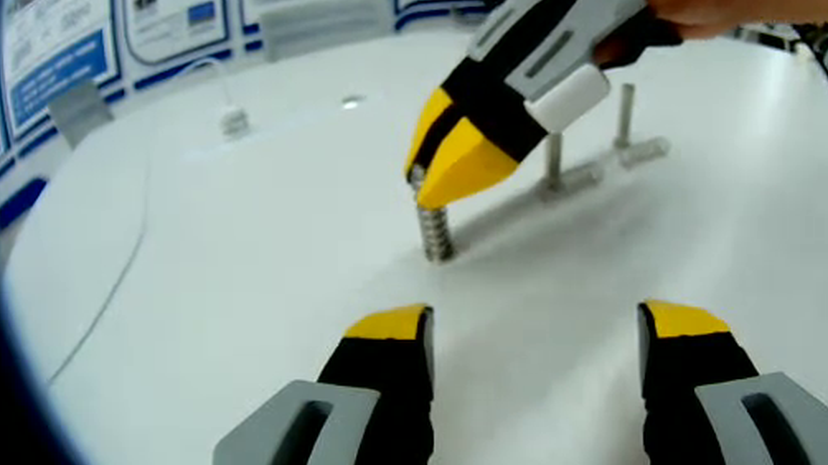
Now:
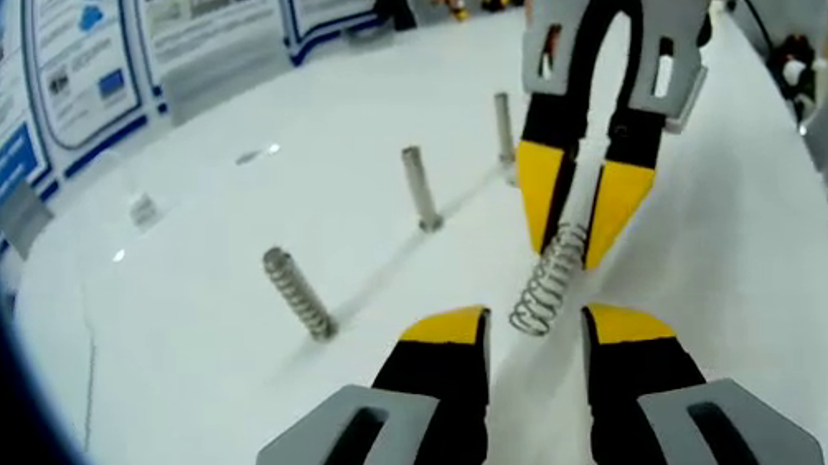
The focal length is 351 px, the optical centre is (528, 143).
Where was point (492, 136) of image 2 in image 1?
[605, 124]
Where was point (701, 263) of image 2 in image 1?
[781, 257]
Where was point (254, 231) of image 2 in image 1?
[363, 161]
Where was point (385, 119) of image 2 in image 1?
hidden
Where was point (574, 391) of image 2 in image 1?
hidden
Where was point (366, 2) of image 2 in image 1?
out of view
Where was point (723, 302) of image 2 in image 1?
[796, 291]
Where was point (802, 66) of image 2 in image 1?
out of view
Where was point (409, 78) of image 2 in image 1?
hidden
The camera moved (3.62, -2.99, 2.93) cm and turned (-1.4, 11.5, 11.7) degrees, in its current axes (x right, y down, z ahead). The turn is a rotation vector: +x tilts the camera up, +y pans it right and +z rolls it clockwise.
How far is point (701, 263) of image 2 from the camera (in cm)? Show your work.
Match in image 1: (781, 257)
Lens distortion: too large to triangulate
Estimated depth ≈ 17.3 cm
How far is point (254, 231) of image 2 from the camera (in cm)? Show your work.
Match in image 1: (363, 161)
Lens distortion: too large to triangulate
Estimated depth ≈ 21.7 cm
